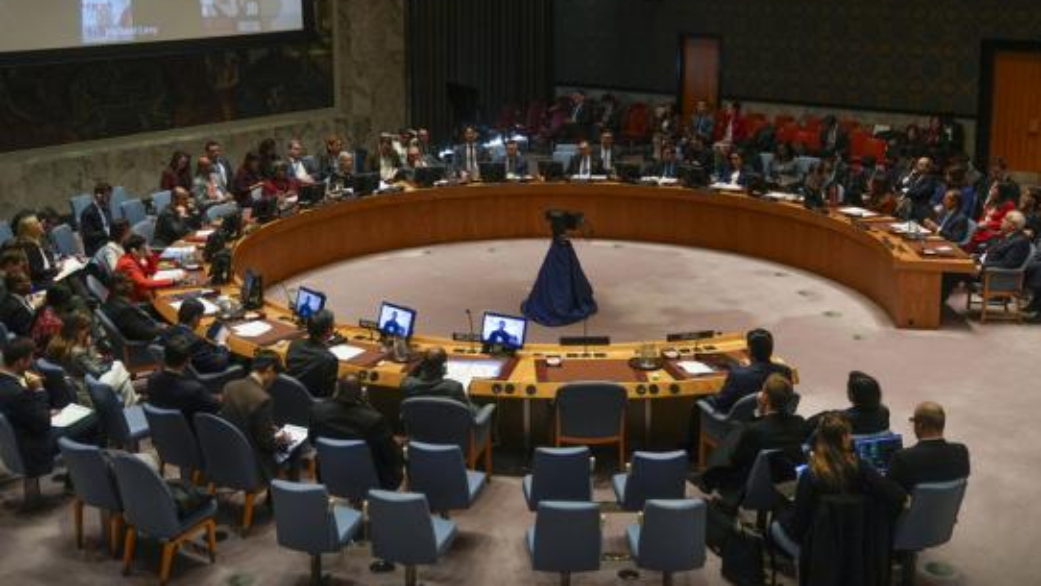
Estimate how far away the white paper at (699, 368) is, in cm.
844.5
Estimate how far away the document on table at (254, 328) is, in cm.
931.2
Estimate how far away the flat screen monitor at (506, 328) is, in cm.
888.3
